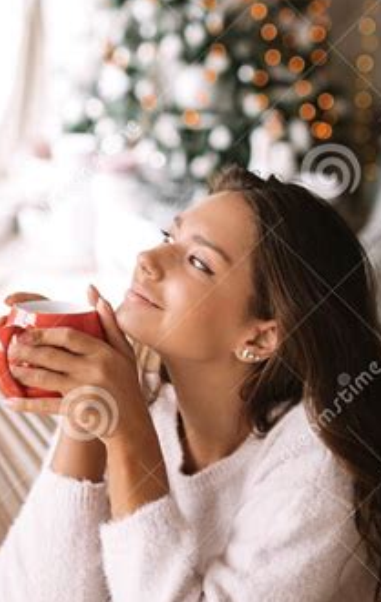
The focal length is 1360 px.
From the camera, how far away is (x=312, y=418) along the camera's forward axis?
1123 mm

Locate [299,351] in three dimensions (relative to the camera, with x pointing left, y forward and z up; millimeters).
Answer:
(-91, 1138, -42)

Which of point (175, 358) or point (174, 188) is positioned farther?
point (174, 188)

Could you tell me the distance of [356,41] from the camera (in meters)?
4.63

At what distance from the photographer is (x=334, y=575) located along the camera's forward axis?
1.07 m

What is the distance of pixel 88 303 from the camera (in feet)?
3.59

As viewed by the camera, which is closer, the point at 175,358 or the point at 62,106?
the point at 175,358

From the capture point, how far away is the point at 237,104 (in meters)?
3.80

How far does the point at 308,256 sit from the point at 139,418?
0.20 m

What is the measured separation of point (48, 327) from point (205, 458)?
0.22 m

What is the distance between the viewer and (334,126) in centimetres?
409

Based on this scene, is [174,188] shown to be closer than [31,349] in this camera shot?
No

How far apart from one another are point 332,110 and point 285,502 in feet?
9.98

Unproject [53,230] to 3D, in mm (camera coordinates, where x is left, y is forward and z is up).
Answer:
(372, 3722, 191)

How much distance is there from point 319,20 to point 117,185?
0.93m

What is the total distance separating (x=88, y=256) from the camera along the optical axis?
3.81m

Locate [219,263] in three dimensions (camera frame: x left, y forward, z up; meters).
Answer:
(-0.02, 1.12, 0.03)

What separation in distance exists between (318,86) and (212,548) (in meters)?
3.02

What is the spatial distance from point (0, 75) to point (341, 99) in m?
1.08

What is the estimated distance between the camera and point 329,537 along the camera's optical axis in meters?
1.07

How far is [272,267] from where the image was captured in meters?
1.12
